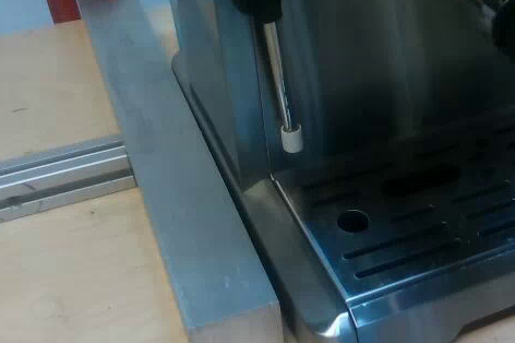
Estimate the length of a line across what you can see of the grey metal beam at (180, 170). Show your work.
True size ≈ 5.1 cm
Opposite edges: (136, 185), (213, 160)
Size in the image = √((213 − 136)² + (185 − 160)²) = 81 px
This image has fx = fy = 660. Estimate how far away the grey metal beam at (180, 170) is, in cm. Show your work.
Distance = focal length × true size ÷ size in the image = 660 × 5.1 ÷ 81 = 41.6 cm
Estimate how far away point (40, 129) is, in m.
0.542
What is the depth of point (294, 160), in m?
0.414
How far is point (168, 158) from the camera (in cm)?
43.8
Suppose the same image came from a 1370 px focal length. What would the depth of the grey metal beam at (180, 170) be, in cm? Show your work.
Distance = focal length × true size ÷ size in the image = 1370 × 5.1 ÷ 81 = 86.3 cm
